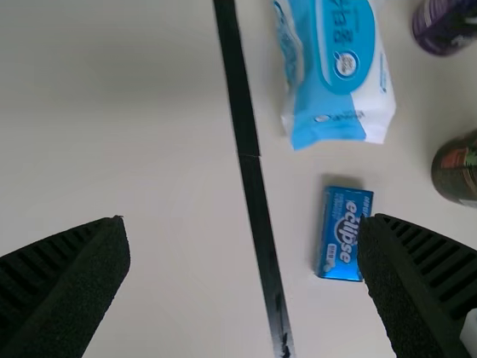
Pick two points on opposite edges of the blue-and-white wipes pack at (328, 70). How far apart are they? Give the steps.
True span ≈ 8.0 cm
Opposite edges: (285, 74), (386, 66)
Span in pixels = √((386 − 285)² + (74 − 66)²) = 101 px
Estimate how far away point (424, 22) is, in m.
0.281
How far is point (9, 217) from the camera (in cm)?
26.7
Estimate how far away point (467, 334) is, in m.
0.062
